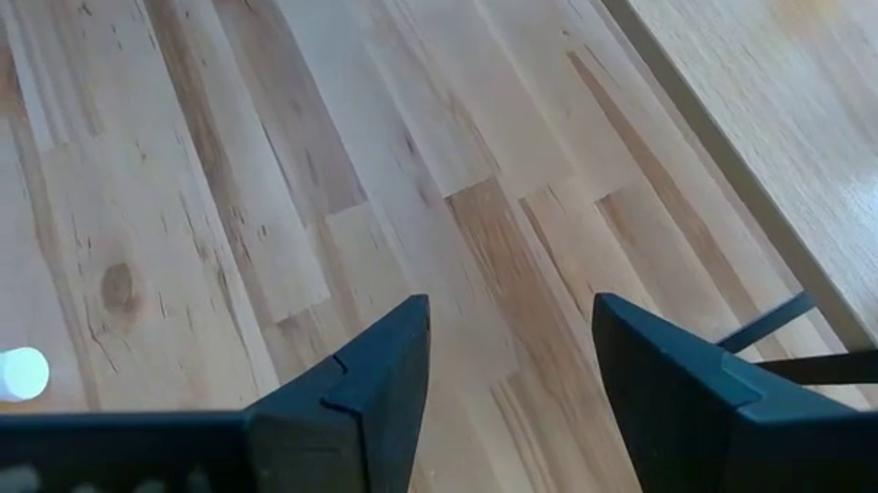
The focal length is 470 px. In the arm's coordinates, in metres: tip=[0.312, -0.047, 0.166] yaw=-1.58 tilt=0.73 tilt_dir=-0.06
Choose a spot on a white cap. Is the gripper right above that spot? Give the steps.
White cap: at (23, 364)
Going straight down, the gripper lands at: (479, 374)
Error right in the image: about -0.242 m
Error up in the image: about 0.001 m
Image right, in the arm's axes = (cos(yaw), sin(yaw)) = (cos(-1.58), sin(-1.58)) = (-0.009, -1.000)
Image up, in the arm's axes = (-sin(yaw), cos(yaw)) = (1.000, -0.009)
Move = error right * image right + error up * image up = -0.242 * (-0.009, -1.000) + 0.001 * (1.000, -0.009) = (0.003, 0.242) m
New position = tip + move = (0.312, -0.047) + (0.003, 0.242) = (0.315, 0.195) m
Distance to move = sqrt(0.003^2 + 0.242^2) = 0.242 m
Lined up (within 0.02 m)? 0.242 >= 0.02, so no
